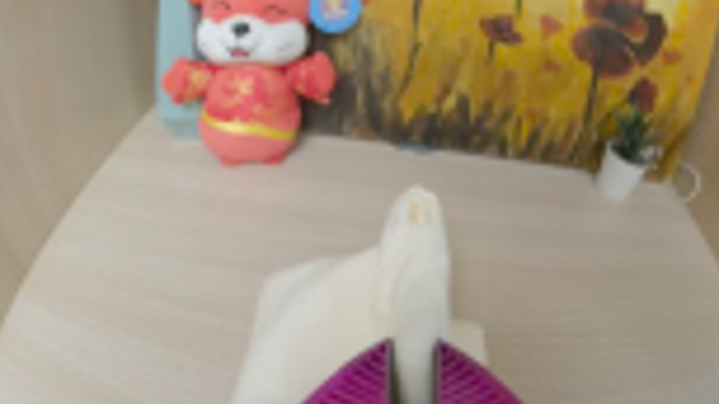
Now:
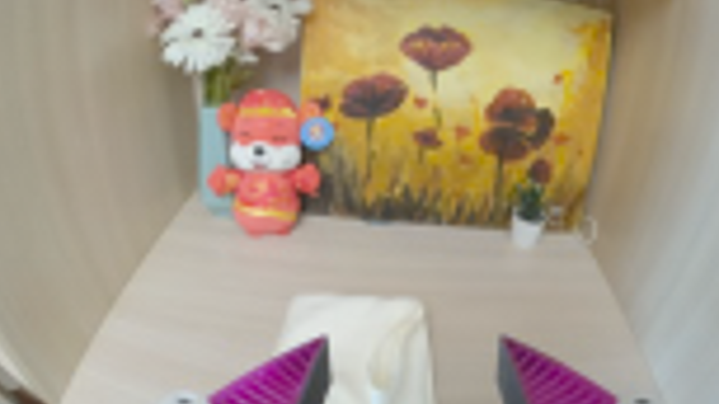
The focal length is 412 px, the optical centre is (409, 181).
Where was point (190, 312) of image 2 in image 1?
[123, 292]
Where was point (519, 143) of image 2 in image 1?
[622, 52]
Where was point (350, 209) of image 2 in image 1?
[375, 126]
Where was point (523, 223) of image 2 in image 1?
[623, 163]
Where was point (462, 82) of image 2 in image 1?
out of view
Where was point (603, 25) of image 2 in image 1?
out of view
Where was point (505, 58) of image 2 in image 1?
out of view
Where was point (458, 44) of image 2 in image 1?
out of view
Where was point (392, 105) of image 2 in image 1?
out of view
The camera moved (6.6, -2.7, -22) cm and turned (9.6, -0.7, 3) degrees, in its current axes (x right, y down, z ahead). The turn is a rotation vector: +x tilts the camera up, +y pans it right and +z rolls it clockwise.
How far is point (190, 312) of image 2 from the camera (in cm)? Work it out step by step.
Match in image 1: (123, 292)
Lens distortion: too large to triangulate
Depth by eye ≈ 46.8 cm
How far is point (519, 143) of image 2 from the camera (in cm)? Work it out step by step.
Match in image 1: (622, 52)
Lens distortion: too large to triangulate
Depth by eye ≈ 64.6 cm
